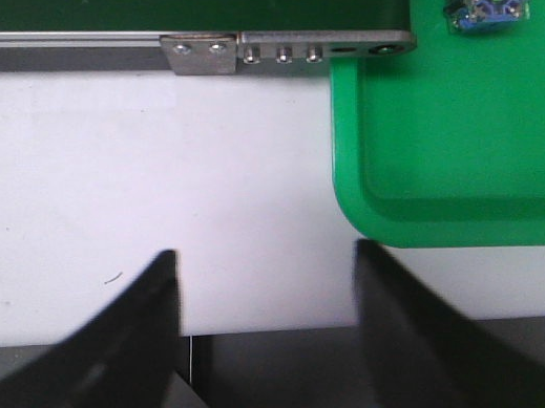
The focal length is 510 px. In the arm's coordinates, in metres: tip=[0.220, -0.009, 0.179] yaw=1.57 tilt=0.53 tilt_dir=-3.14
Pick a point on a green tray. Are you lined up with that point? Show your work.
Green tray: at (468, 137)
Going straight down, the gripper lands at: (272, 255)
Error right in the image ~ 0.117 m
Error up in the image ~ 0.064 m
Image right, in the arm's axes = (cos(yaw), sin(yaw)) = (cos(1.57), sin(1.57)) = (0.001, 1.000)
Image up, in the arm's axes = (-sin(yaw), cos(yaw)) = (-1.000, 0.001)
Move = error right * image right + error up * image up = 0.117 * (0.001, 1.000) + 0.064 * (-1.000, 0.001) = (-0.064, 0.117) m
Target = tip + move = (0.220, -0.009) + (-0.064, 0.117) = (0.156, 0.108) m
Distance to move = sqrt((-0.064)**2 + 0.117**2) = 0.133 m
Lined up (within 0.02 m)? 0.133 >= 0.02, so no
